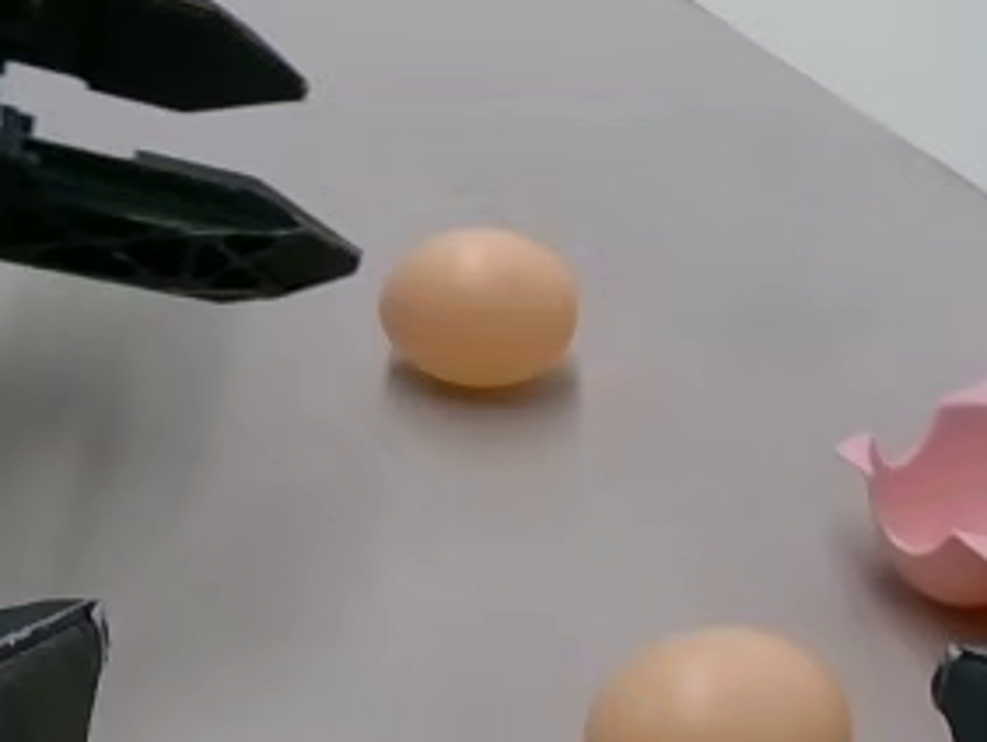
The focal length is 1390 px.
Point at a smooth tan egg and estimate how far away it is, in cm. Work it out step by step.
Location: (715, 736)
Edges: (586, 736), (848, 736)
Size in the image = 848 - 586 = 262 px
Physical size ~ 4.6 cm
Distance = focal length * physical size / size in the image = 1390 * 4.6 / 262 = 24.4 cm
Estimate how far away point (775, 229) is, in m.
0.426
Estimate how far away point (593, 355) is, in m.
0.370
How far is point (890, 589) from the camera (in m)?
0.311
